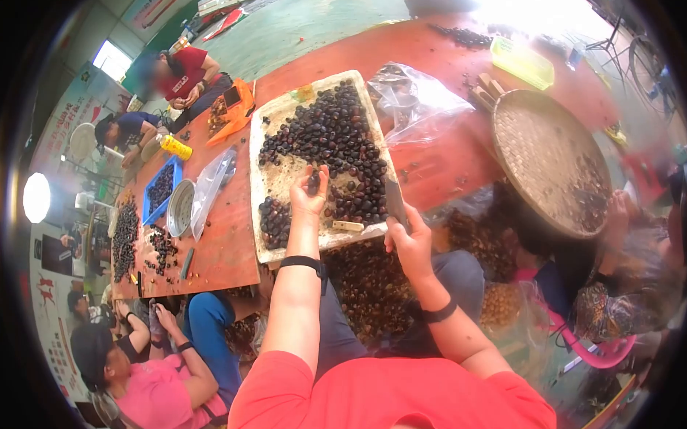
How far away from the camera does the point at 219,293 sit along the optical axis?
1.114 meters

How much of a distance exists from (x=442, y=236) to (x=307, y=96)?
2.572 feet

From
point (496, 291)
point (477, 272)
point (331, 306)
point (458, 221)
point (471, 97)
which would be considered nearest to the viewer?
point (477, 272)

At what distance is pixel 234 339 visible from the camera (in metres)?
1.109

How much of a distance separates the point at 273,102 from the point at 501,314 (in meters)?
1.222

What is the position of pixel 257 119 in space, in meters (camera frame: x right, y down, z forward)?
(-0.342, -0.371, 0.785)

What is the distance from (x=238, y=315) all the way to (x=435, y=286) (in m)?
1.197

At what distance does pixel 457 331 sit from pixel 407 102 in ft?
1.913

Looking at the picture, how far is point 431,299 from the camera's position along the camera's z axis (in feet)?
1.137

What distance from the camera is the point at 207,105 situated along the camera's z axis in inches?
52.94

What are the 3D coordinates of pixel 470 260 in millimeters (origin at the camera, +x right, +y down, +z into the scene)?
(266, 97, 411)

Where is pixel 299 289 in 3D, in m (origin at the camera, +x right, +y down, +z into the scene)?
(-0.077, 0.128, 0.367)

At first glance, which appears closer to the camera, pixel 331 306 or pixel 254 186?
pixel 331 306

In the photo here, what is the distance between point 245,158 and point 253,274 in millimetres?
420

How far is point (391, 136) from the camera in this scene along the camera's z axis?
1.950ft

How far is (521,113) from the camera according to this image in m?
0.514

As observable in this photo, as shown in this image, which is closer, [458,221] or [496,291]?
[496,291]

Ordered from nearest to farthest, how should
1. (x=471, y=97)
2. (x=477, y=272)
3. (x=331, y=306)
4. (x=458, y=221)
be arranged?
(x=477, y=272) < (x=331, y=306) < (x=471, y=97) < (x=458, y=221)

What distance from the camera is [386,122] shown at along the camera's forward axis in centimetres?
65.3

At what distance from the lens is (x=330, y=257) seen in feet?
3.288

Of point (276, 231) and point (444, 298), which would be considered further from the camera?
point (276, 231)

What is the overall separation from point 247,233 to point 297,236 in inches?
11.69

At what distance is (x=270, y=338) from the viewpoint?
28.1cm
